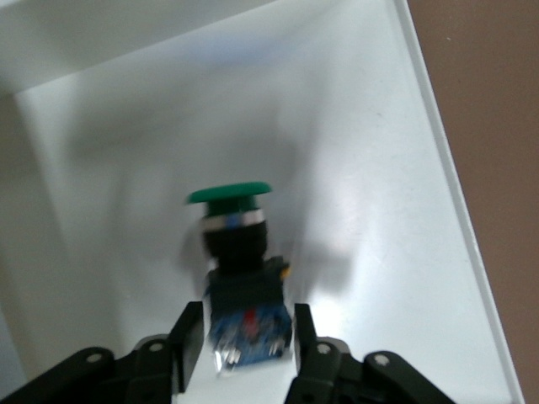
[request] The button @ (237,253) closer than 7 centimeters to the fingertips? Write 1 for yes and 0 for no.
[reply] 1
